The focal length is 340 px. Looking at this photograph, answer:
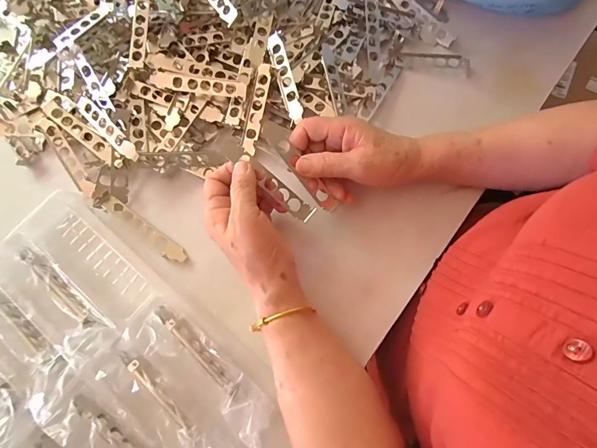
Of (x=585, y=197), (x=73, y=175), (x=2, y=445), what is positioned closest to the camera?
(x=585, y=197)

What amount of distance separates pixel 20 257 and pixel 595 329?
495mm

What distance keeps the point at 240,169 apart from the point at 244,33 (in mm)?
217

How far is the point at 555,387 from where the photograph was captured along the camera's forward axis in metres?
0.179

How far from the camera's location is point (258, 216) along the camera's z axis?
1.005ft

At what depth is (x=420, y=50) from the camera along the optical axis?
453mm

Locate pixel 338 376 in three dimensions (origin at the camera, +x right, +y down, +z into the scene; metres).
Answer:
(0.037, 0.140, 0.312)

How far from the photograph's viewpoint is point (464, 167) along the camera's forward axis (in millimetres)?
361

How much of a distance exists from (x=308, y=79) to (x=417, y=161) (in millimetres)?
173

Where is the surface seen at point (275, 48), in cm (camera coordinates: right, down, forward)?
(-2.9, -21.7, 41.9)

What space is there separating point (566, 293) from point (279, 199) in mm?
242

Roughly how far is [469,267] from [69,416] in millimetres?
404

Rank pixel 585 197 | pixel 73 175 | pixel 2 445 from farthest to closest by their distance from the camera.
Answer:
pixel 73 175 > pixel 2 445 > pixel 585 197

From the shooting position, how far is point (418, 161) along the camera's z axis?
0.350 m

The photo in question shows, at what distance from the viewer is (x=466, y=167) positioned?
1.185ft

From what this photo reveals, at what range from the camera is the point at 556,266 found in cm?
21.2

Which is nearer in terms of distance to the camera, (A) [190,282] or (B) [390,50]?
(A) [190,282]

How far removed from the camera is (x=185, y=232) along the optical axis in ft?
1.318

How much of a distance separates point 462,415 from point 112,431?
0.322 meters

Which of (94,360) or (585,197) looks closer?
(585,197)

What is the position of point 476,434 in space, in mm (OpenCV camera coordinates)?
(100, 119, 191)

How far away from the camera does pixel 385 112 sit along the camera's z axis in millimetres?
431

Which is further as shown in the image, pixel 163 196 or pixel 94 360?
pixel 163 196
